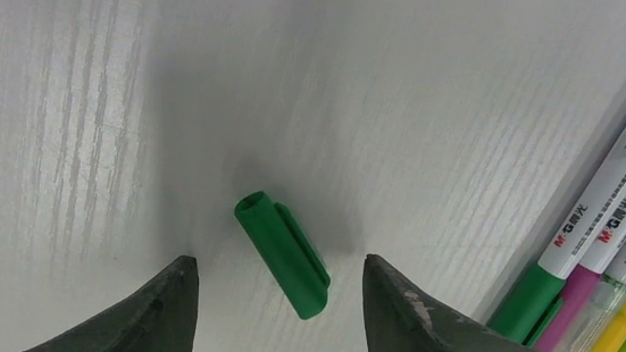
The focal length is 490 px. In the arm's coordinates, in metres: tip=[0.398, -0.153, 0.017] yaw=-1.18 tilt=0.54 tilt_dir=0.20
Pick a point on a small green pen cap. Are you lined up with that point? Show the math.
Small green pen cap: pixel (273, 229)
Spot straight below the gripper: (279, 264)
Offset right in the image ~ -0.002 m
Offset up in the image ~ 0.014 m
Image right, in the arm's axes = (cos(yaw), sin(yaw)) = (cos(-1.18), sin(-1.18)) = (0.381, -0.925)
Image up, in the arm's axes = (-sin(yaw), cos(yaw)) = (0.925, 0.381)
Move = offset right * image right + offset up * image up = -0.002 * (0.381, -0.925) + 0.014 * (0.925, 0.381) = (0.012, 0.007) m
Target = tip + move = (0.398, -0.153) + (0.012, 0.007) = (0.410, -0.146) m
Distance to move = sqrt(0.012**2 + 0.007**2) = 0.014 m
Lined up (within 0.02 m)? 0.014 < 0.02, so yes
